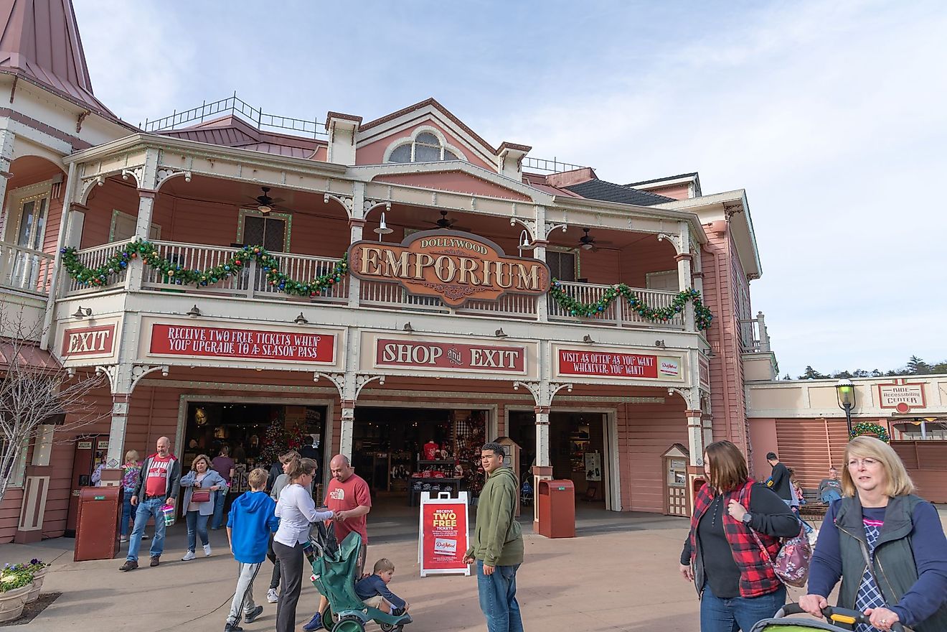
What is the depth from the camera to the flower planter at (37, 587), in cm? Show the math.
Edge pixels: (41, 568), (32, 602)
Physical size across the view ≈ 39.2 cm
Size in pixels = √((41 − 32)² + (602 − 568)²) = 35 px
Focal length ≈ 610 px
Distance = focal length × physical size ÷ size in pixels = 610 × 39.2 ÷ 35 = 683.2 cm
